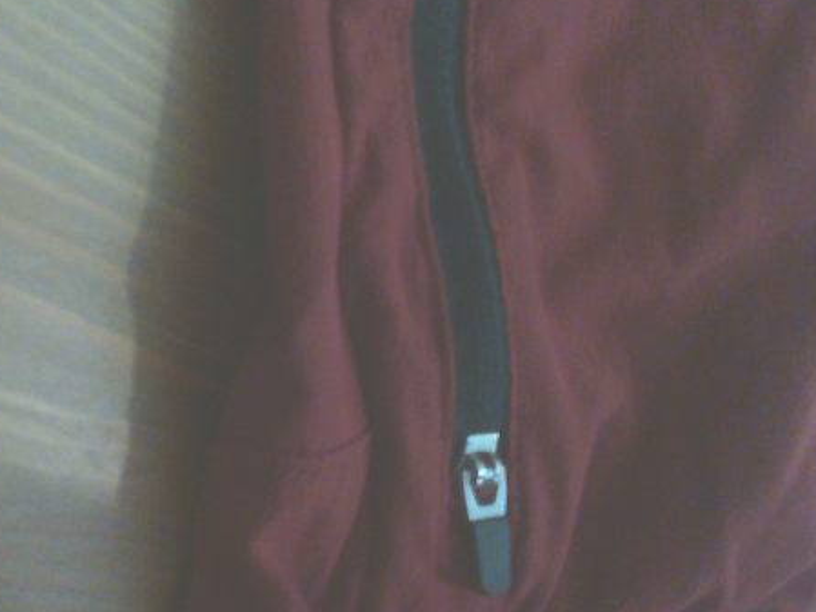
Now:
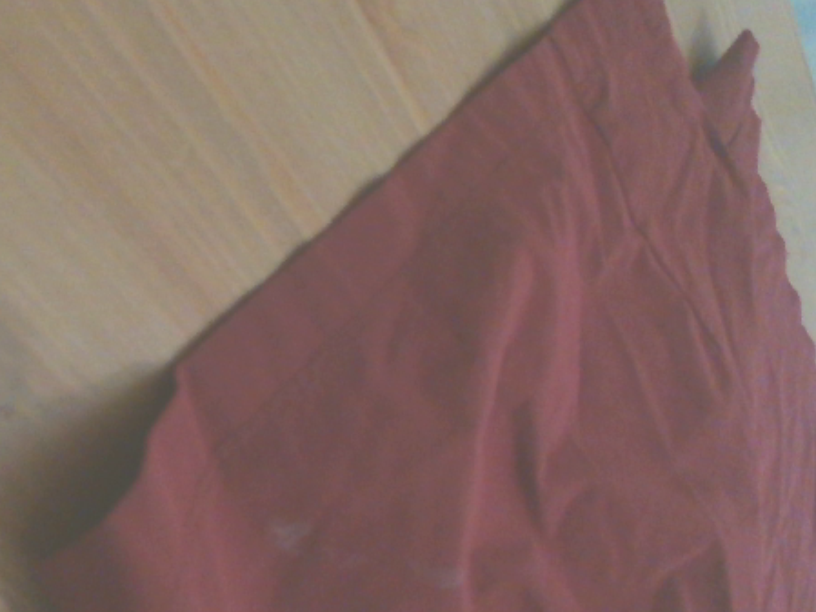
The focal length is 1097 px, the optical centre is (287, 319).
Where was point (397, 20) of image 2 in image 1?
out of view
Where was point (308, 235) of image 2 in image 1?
out of view
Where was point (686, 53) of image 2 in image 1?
out of view
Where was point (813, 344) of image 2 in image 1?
out of view
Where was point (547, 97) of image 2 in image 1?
out of view
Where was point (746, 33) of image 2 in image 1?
out of view
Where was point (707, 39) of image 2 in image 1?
out of view
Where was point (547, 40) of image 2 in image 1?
out of view
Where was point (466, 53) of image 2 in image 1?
out of view
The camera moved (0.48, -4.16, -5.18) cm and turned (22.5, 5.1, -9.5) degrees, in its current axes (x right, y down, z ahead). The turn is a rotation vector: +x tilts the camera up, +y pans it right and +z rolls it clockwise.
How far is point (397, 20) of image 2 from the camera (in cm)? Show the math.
Match in image 1: out of view, so can't triangulate
Depth by eye ≈ 25.2 cm
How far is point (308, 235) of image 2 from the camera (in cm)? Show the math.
Match in image 1: out of view, so can't triangulate
Depth by eye ≈ 22.4 cm
